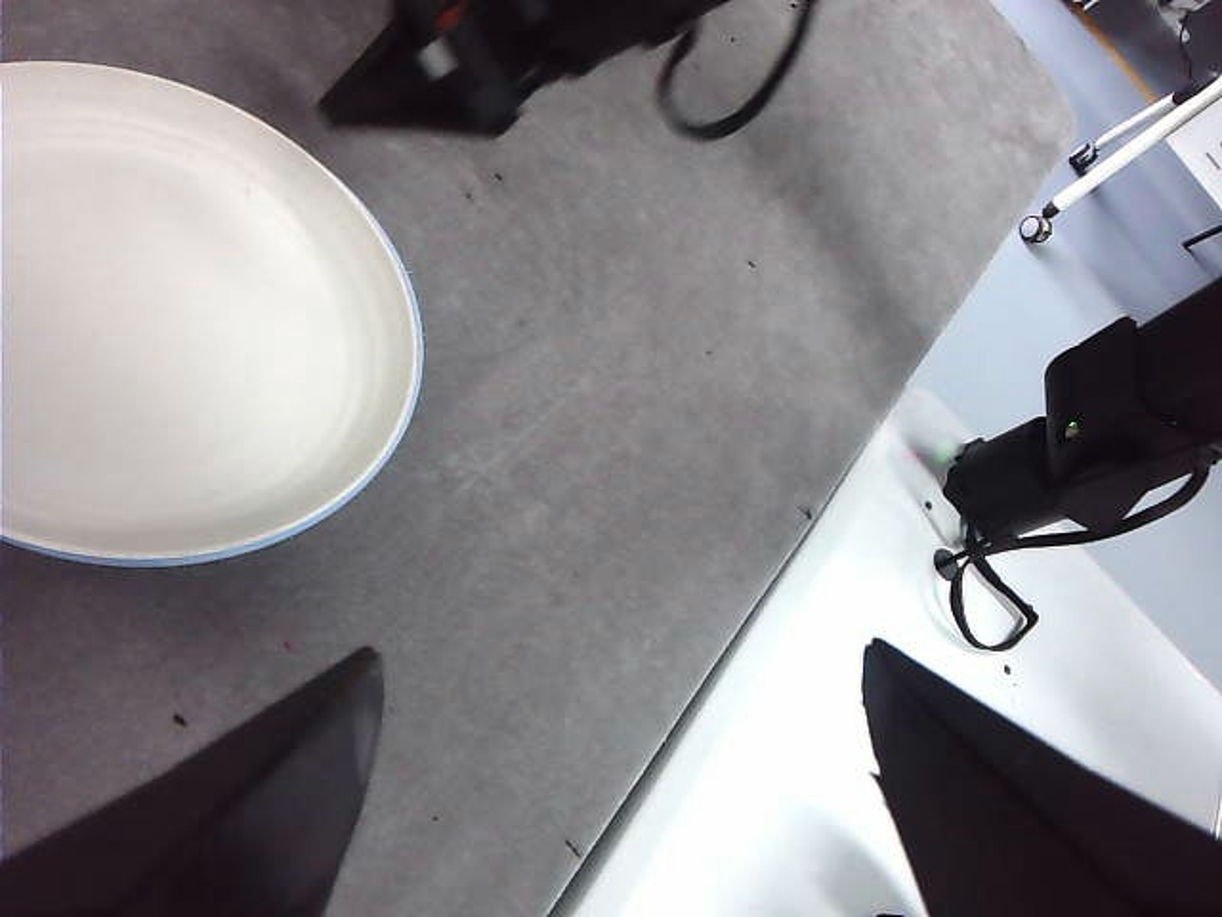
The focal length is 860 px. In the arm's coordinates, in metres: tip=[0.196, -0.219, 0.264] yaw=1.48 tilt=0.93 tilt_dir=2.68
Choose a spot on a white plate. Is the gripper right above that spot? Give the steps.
White plate: pixel (174, 325)
Where the gripper would land: (345, 824)
Error right in the image ≈ -0.091 m
Error up in the image ≈ 0.164 m
Image right, in the arm's axes = (cos(yaw), sin(yaw)) = (cos(1.48), sin(1.48)) = (0.091, 0.996)
Image up, in the arm's axes = (-sin(yaw), cos(yaw)) = (-0.996, 0.091)
Move = error right * image right + error up * image up = -0.091 * (0.091, 0.996) + 0.164 * (-0.996, 0.091) = (-0.172, -0.076) m
Target = tip + move = (0.196, -0.219) + (-0.172, -0.076) = (0.024, -0.295) m
Length of the move = sqrt((-0.172)^2 + (-0.076)^2) = 0.188 m
Lined up (within 0.02 m)? 0.188 >= 0.02, so no
